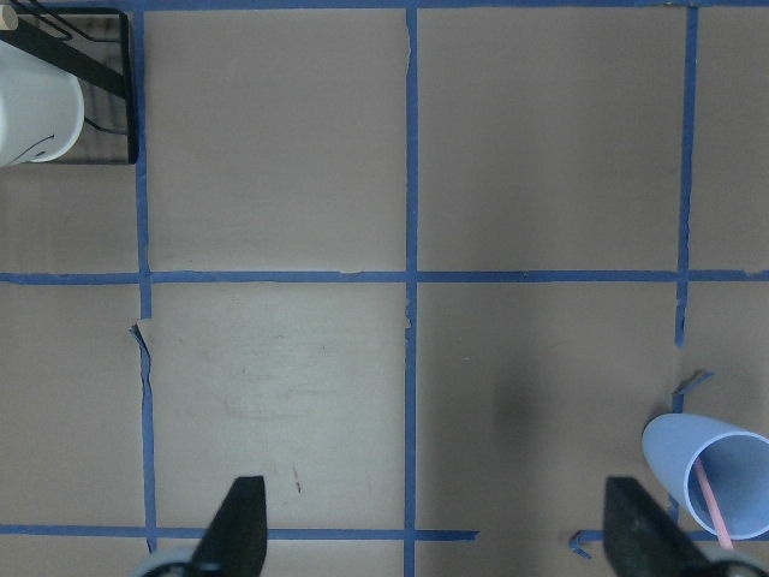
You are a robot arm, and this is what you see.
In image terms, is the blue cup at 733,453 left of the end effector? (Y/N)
N
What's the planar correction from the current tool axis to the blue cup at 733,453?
Right by 0.278 m, then down by 0.112 m.
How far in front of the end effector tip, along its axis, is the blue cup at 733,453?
Approx. 0.295 m.
